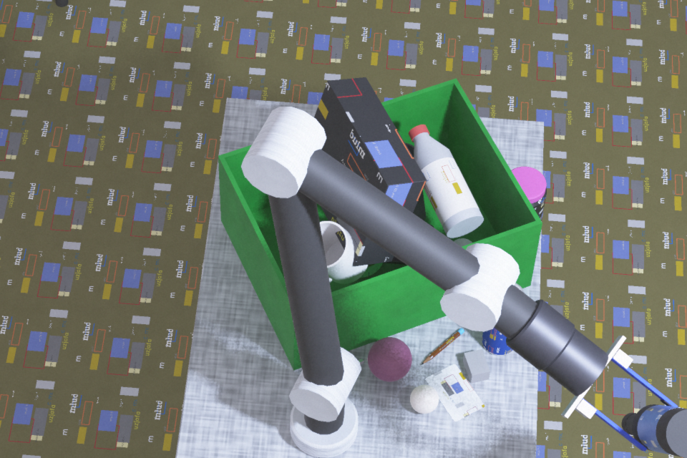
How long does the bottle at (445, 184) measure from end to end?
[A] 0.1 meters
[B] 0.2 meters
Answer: B
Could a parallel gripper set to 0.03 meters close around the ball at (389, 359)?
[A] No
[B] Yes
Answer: A
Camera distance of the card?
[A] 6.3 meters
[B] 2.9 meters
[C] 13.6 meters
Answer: B
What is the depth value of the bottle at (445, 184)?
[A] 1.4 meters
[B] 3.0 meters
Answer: B
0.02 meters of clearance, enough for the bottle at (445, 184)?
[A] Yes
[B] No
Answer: B
